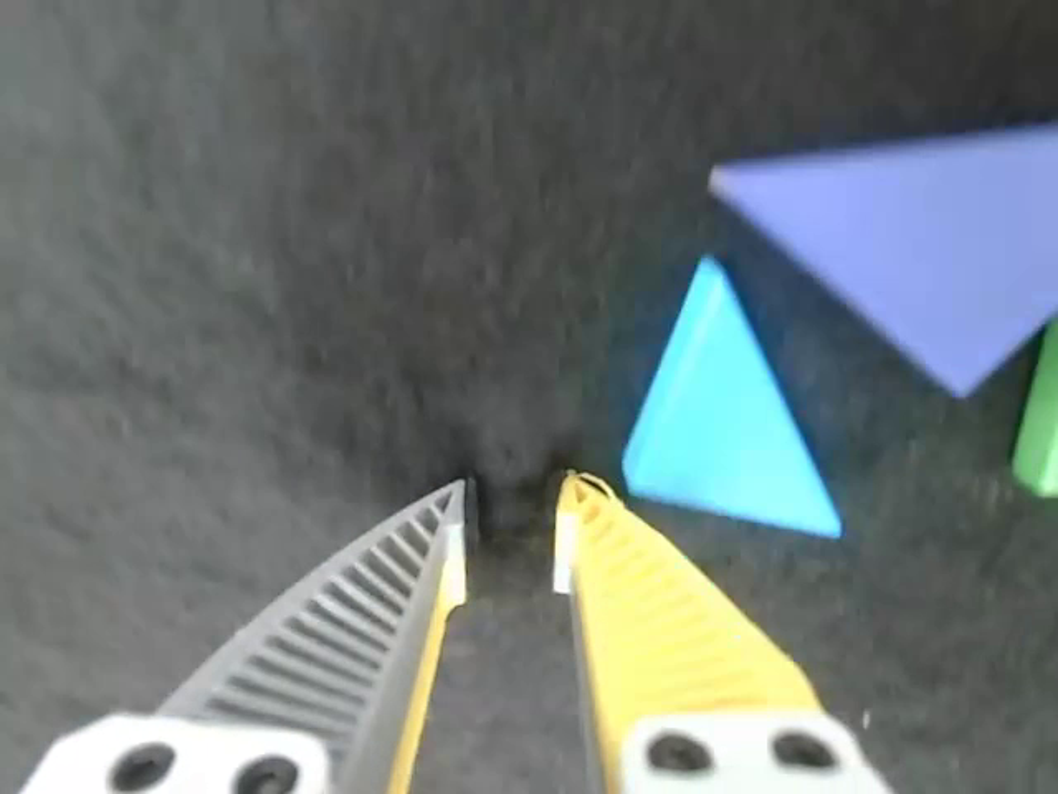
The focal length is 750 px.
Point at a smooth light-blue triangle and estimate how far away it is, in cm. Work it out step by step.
Pixel: (719, 416)
Edge pixels: (623, 465), (780, 393)
Apparent span = √((780 - 623)² + (465 - 393)²) = 173 px
Actual span ≈ 2.8 cm
Depth = focal length · actual span / apparent span = 750 · 2.8 / 173 = 12.1 cm
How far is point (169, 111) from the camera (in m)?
0.10
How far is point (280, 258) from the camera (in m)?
0.11
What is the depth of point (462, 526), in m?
0.12
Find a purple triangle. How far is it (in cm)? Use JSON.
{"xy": [924, 247], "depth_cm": 10.6}
